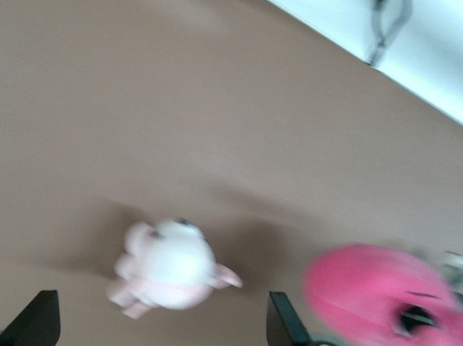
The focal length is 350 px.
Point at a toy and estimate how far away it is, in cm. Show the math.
Location: (167, 270)
Edge pixels: (162, 222), (179, 309)
Apparent span = √((179 − 162)² + (309 − 222)²) = 89 px
Real span ≈ 11.1 cm
Distance = focal length × real span ÷ apparent span = 350 × 11.1 ÷ 89 = 43.7 cm
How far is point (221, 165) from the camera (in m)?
0.606
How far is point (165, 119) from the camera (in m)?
0.560
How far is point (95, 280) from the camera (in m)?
0.547
